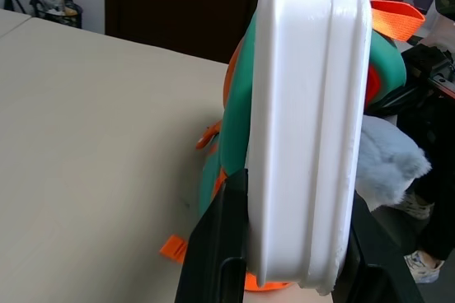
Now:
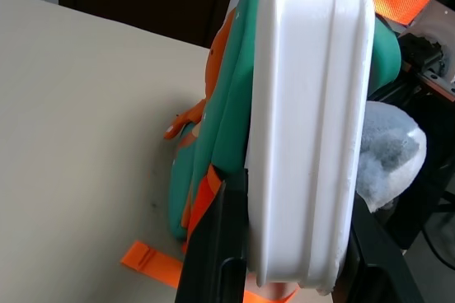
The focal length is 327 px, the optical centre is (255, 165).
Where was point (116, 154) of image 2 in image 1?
[155, 162]
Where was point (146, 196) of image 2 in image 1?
[180, 197]
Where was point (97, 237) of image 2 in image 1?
[139, 231]
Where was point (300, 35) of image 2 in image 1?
moved
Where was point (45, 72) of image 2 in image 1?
[96, 93]
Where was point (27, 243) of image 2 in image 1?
[83, 234]
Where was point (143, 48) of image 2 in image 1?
[177, 69]
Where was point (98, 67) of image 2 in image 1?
[139, 87]
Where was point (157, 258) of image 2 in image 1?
hidden
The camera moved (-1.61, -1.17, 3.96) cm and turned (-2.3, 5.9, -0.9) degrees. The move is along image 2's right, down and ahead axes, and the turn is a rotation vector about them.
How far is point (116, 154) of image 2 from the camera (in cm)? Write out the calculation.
Same point in image 1: (155, 162)
Lens distortion: small
Corrected for the turn = (155, 162) rotated by (2.3, -5.9, 0.9) degrees = (117, 147)
Shift in y = 147 - 154 = -7 px, too small to triangulate
Estimated depth: about 39.6 cm
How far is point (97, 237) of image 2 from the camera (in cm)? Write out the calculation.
Same point in image 1: (139, 231)
Lens distortion: small
Corrected for the turn = (139, 231) rotated by (2.3, -5.9, 0.9) degrees = (100, 218)
Shift in y = 218 - 237 = -19 px
Pixels from centre = 218 - 165 = 53 px
Depth = (focal length * move down - pixels from centre * move ahead) / shift = (327 * (-1.17) - 53 * 3.96) / (-19) = (-382.59 - 209.88) / (-19) = -592.47 / (-19) = 31.2 cm
